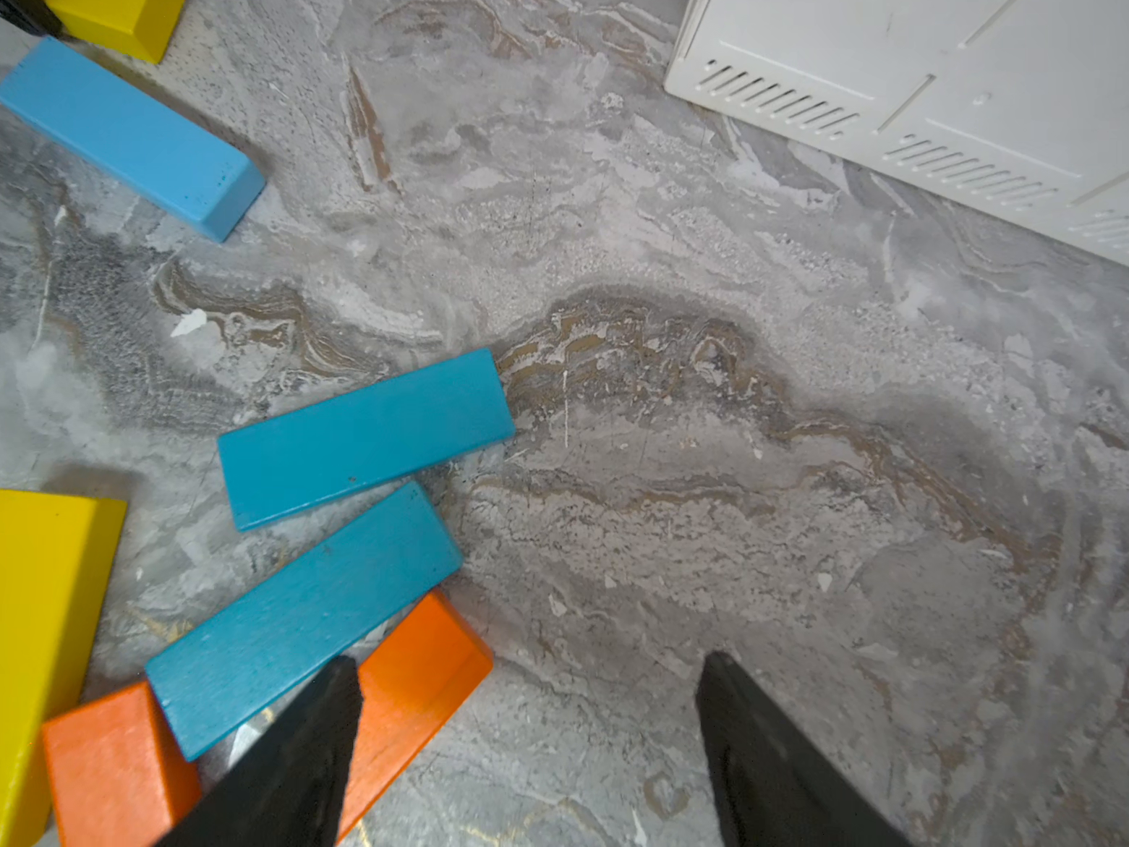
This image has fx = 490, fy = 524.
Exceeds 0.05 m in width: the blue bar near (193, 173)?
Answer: no
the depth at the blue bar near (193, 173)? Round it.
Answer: Maybe 17 cm.
